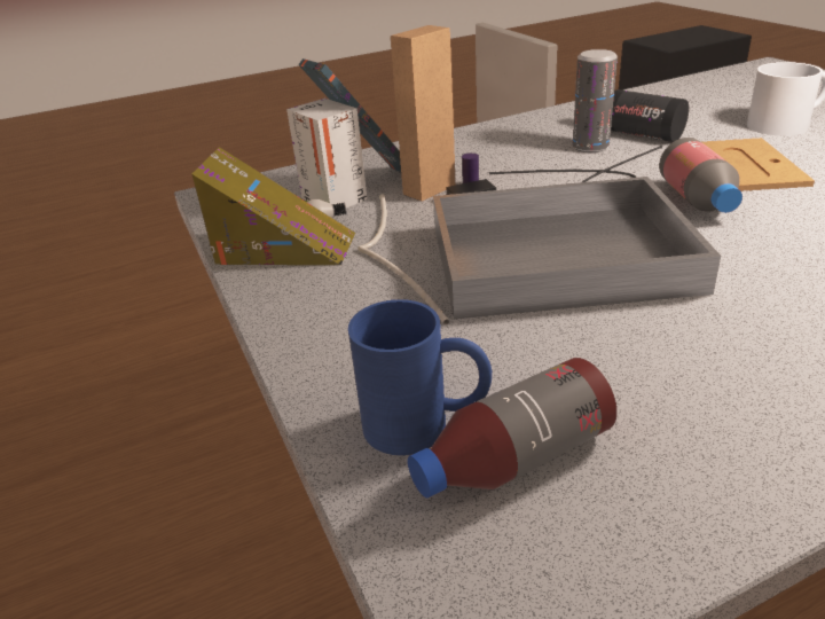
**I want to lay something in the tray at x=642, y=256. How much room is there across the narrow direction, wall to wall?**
about 182 mm

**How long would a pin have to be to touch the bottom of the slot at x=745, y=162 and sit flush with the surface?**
about 3 mm

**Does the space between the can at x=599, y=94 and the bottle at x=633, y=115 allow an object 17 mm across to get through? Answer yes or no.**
yes

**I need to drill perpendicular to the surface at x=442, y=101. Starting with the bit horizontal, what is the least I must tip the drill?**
about 0 deg

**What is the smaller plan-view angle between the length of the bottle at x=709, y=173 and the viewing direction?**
about 3 deg

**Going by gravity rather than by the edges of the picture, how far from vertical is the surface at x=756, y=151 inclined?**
about 89 deg

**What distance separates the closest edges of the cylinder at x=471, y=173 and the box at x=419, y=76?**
about 9 mm

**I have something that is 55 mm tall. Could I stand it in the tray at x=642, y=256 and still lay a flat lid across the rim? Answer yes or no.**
no

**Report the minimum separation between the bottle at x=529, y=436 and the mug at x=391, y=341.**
about 7 mm

